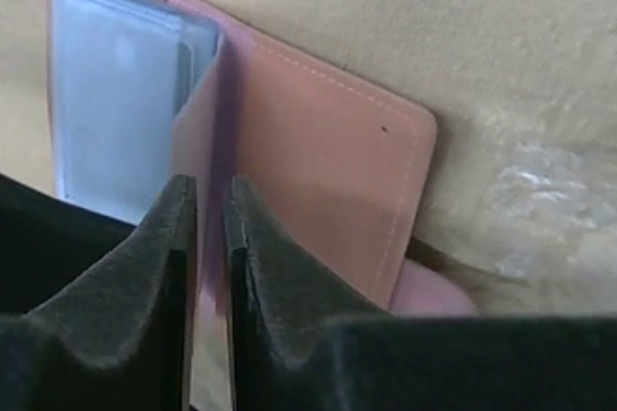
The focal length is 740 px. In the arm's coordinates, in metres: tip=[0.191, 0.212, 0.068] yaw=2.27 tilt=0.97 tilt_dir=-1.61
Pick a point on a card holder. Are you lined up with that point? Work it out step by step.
Card holder: at (325, 158)
Going straight down, the gripper lands at: (366, 130)
Gap right in the picture ≈ -0.012 m
Gap up in the picture ≈ -0.011 m
Picture right, in the arm's axes = (cos(yaw), sin(yaw)) = (cos(2.27), sin(2.27)) = (-0.644, 0.765)
Picture up, in the arm's axes = (-sin(yaw), cos(yaw)) = (-0.765, -0.644)
Move = gap right · picture right + gap up · picture up = -0.012 · (-0.644, 0.765) + (-0.011) · (-0.765, -0.644) = (0.016, -0.002) m
Goal = tip + move = (0.191, 0.212) + (0.016, -0.002) = (0.207, 0.210) m
Length of the move = √(0.016² + (-0.002)²) = 0.016 m
Lined up (within 0.02 m)? 0.016 < 0.02, so yes
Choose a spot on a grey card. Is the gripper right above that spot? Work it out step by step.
Grey card: at (119, 92)
Going straight down, the gripper lands at: (366, 130)
Gap right in the picture ≈ -0.087 m
Gap up in the picture ≈ -0.006 m (measured in the arm's xy plane; from this camera angle, the point appears above the landing spot)
Picture right, in the arm's axes = (cos(yaw), sin(yaw)) = (cos(2.27), sin(2.27)) = (-0.644, 0.765)
Picture up, in the arm's axes = (-sin(yaw), cos(yaw)) = (-0.765, -0.644)
Move = gap right · picture right + gap up · picture up = -0.087 · (-0.644, 0.765) + (-0.006) · (-0.765, -0.644) = (0.061, -0.063) m
Goal = tip + move = (0.191, 0.212) + (0.061, -0.063) = (0.252, 0.149) m
Length of the move = √(0.061² + (-0.063)²) = 0.088 m
Lined up (within 0.02 m)? 0.088 ≥ 0.02, so no
